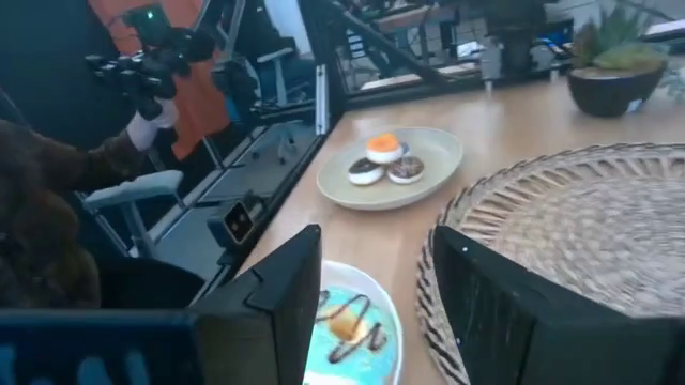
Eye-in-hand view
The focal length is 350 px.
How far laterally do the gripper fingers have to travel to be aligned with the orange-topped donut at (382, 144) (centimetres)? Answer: 4.7 cm to the right
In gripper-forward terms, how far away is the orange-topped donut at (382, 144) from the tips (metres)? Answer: 0.357 m
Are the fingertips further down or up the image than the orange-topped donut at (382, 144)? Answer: down
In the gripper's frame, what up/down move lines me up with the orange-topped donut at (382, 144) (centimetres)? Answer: 4.7 cm down
